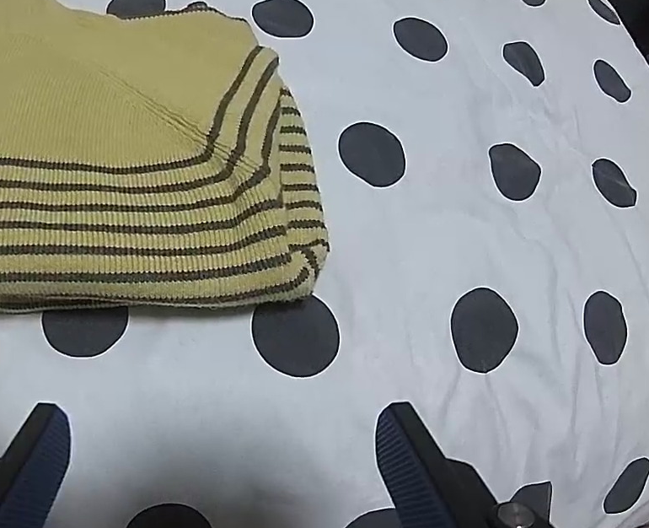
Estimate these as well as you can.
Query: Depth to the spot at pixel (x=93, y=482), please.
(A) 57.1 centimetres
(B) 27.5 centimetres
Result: (B) 27.5 centimetres
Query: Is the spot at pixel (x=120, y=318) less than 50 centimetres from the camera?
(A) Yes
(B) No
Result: (A) Yes
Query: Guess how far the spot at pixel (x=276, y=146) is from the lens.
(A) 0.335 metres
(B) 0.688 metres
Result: (A) 0.335 metres
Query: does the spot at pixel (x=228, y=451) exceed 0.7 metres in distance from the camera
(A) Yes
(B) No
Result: (B) No
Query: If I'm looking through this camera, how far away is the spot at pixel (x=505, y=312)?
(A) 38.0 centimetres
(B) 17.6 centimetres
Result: (A) 38.0 centimetres
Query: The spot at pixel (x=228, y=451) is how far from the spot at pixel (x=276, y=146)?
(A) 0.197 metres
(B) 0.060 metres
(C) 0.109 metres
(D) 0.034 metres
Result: (A) 0.197 metres
